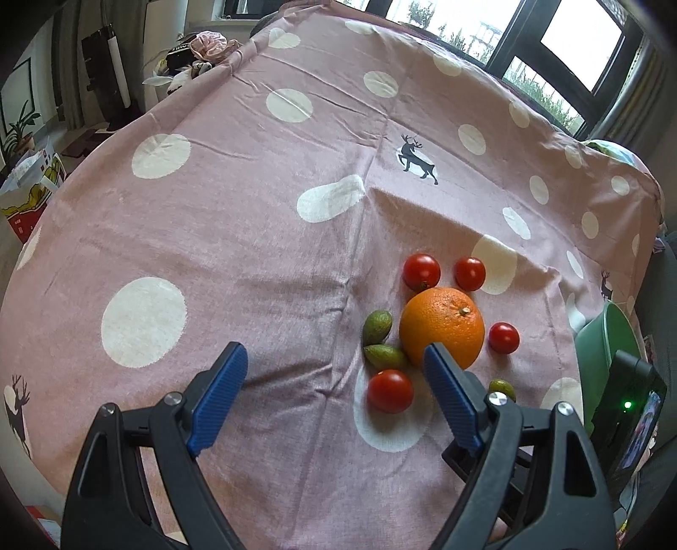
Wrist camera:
measured depth of the point at (210,335)	14.1 centimeters
camera depth of the point at (419,458)	13.2 centimeters
more remote of the point at (494,277) and the point at (306,383)	the point at (494,277)
depth difference (the point at (430,147) farther than the point at (155,411))	29.9 centimeters
